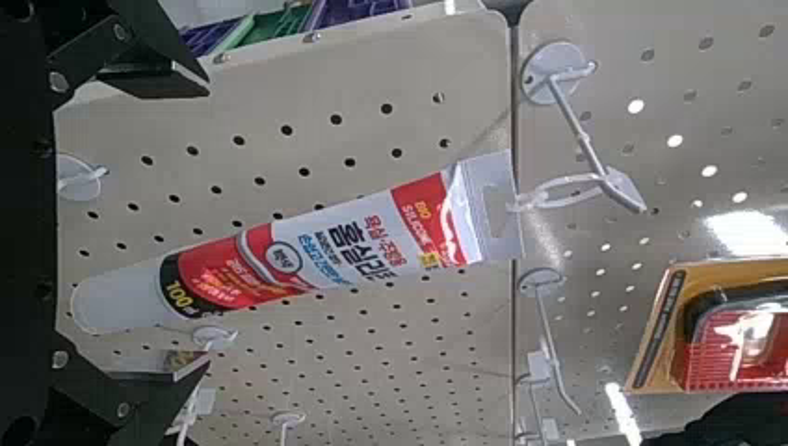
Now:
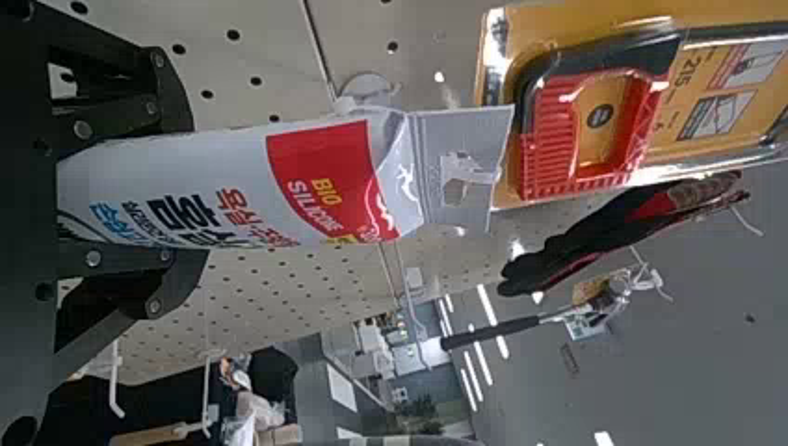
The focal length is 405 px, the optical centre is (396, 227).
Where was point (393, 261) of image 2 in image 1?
[521, 405]
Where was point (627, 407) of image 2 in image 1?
out of view
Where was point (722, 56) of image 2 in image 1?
out of view
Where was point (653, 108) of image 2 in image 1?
out of view
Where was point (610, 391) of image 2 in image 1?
out of view
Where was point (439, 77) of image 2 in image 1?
[599, 272]
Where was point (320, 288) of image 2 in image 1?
[450, 422]
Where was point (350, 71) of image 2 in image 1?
[532, 267]
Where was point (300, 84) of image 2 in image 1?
[493, 274]
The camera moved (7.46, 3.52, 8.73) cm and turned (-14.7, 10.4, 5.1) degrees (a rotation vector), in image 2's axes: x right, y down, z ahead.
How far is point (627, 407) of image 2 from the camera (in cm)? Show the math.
Match in image 1: out of view, so can't triangulate
Estimated depth ≈ 239.1 cm
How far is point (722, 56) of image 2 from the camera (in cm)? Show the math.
Match in image 1: out of view, so can't triangulate
Estimated depth ≈ 19.7 cm
